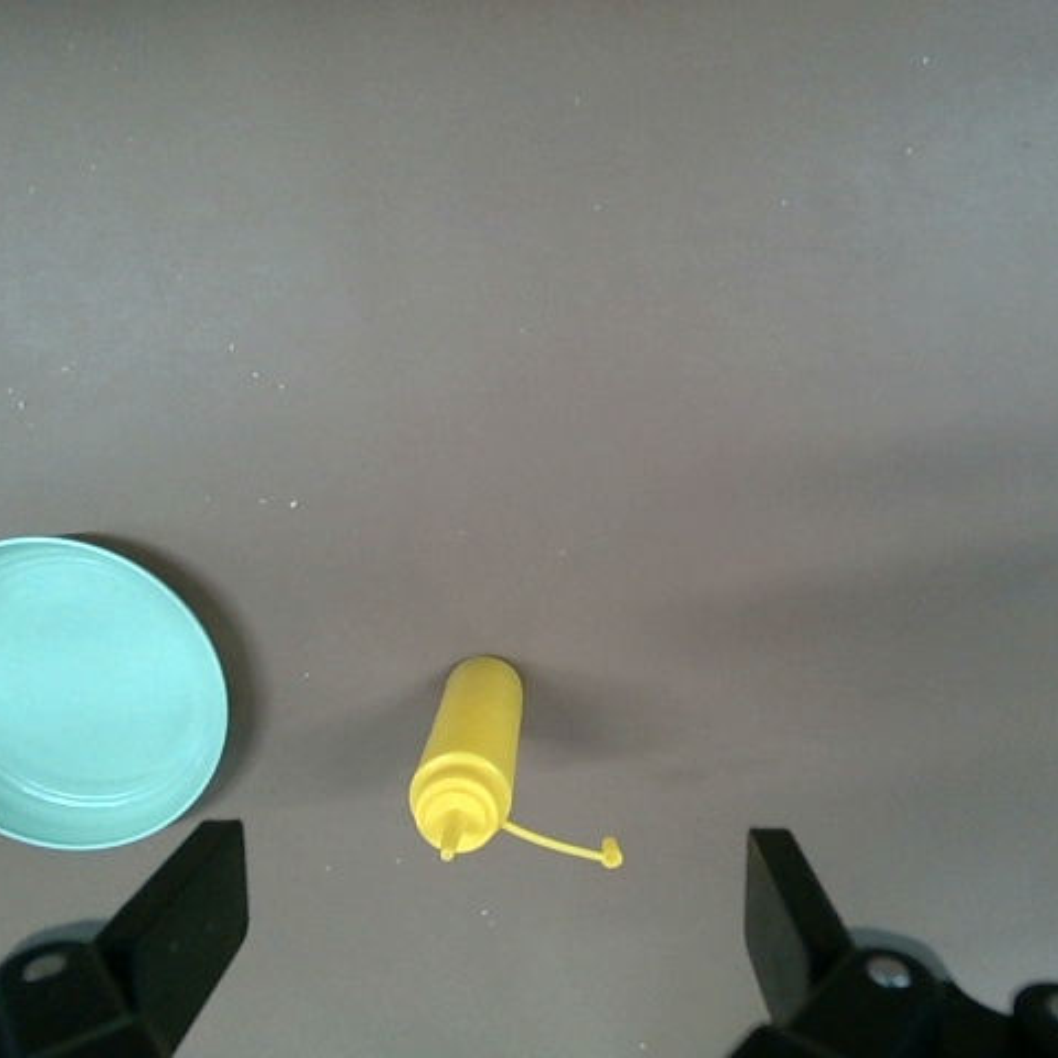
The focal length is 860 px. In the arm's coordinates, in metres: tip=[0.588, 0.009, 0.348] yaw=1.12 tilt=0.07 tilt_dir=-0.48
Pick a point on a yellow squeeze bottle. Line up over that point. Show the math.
Yellow squeeze bottle: at (463, 781)
Where the gripper would land: (538, 525)
Gap right in the image ≈ -0.032 m
Gap up in the image ≈ -0.091 m
Image right, in the arm's axes = (cos(yaw), sin(yaw)) = (cos(1.12), sin(1.12)) = (0.436, 0.900)
Image up, in the arm's axes = (-sin(yaw), cos(yaw)) = (-0.900, 0.436)
Move = gap right * image right + gap up * image up = -0.032 * (0.436, 0.900) + (-0.091) * (-0.900, 0.436) = (0.068, -0.068) m
New position = tip + move = (0.588, 0.009) + (0.068, -0.068) = (0.656, -0.059) m
Distance to move = sqrt(0.068^2 + (-0.068)^2) = 0.096 m
Lined up before the move (within 0.02 m)? 0.096 >= 0.02, so no
